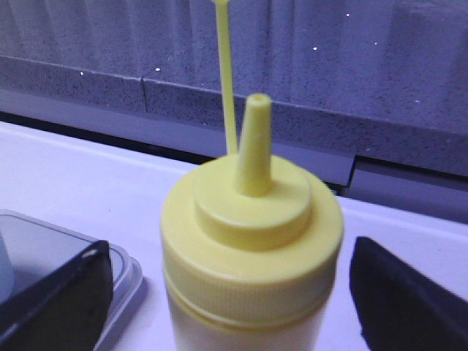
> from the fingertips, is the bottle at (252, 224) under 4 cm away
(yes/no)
Yes
